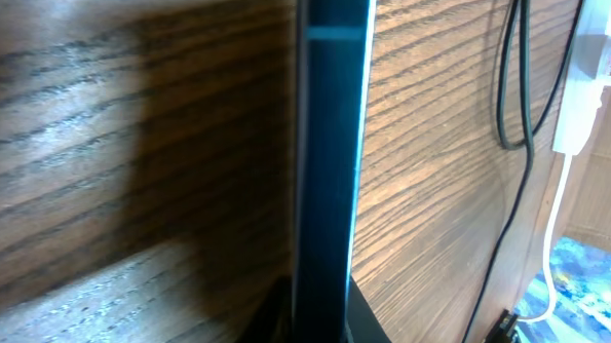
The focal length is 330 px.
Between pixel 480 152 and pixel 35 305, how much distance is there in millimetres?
261

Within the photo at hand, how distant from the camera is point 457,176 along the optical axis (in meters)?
0.230

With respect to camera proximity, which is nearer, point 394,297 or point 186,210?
point 186,210

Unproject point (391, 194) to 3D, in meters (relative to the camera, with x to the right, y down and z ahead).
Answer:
(0.045, 0.012, 0.176)

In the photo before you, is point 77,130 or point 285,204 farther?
point 285,204

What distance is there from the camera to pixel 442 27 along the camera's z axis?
0.534ft

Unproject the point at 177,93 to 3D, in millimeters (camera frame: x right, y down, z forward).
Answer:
(-33, -20, 85)

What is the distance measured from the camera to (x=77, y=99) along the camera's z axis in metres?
0.071

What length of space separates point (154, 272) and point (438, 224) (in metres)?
0.194

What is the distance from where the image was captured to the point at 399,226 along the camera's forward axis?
19.2cm

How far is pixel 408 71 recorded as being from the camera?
6.06 inches

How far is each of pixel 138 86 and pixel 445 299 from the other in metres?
0.302

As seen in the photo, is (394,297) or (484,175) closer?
(394,297)

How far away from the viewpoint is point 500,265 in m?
0.411

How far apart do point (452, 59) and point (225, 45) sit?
0.136 m

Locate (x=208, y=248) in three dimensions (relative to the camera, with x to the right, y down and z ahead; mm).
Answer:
(-31, 24, 105)

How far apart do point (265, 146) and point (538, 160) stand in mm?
398

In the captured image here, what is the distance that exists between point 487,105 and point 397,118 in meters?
0.110

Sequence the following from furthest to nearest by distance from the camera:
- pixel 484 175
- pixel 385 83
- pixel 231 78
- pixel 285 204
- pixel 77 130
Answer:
pixel 484 175 > pixel 385 83 > pixel 285 204 > pixel 231 78 > pixel 77 130

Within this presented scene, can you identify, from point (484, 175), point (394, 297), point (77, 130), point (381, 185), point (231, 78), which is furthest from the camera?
point (484, 175)

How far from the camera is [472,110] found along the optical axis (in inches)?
8.52

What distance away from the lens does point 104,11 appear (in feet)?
0.232

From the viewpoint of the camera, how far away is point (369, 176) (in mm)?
156
